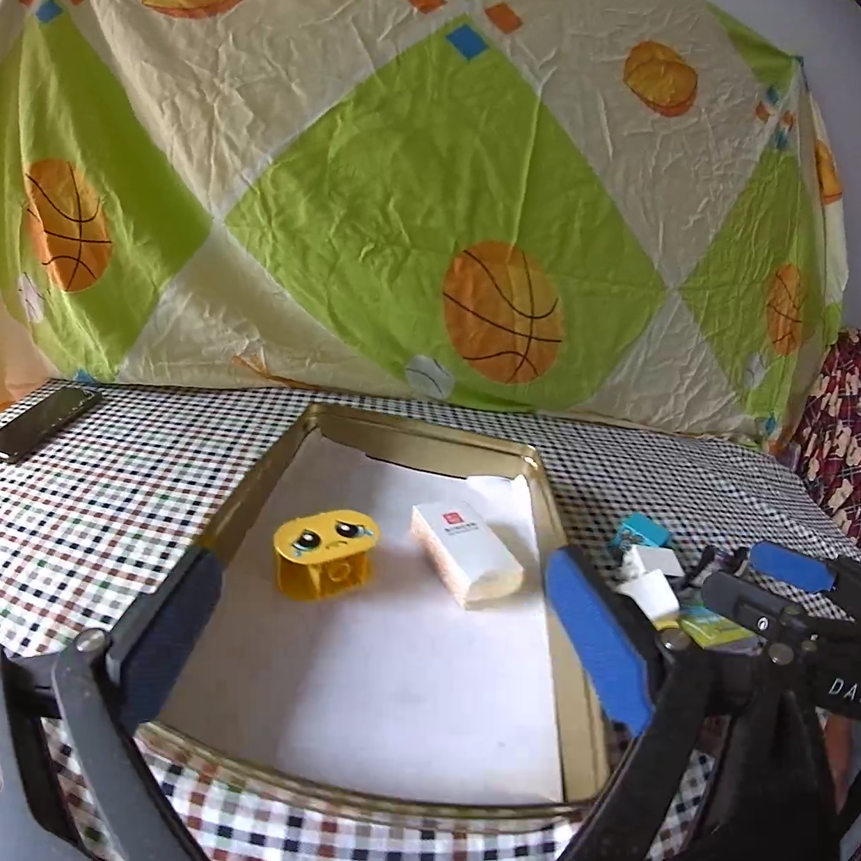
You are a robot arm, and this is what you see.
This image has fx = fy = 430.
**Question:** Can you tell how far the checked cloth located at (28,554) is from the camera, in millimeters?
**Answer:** 206

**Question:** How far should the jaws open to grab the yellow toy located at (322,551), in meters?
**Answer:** 0.056

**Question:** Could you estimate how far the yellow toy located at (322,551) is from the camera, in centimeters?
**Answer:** 22.1

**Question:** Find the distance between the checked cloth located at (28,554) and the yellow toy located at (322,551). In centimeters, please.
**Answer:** 20.9

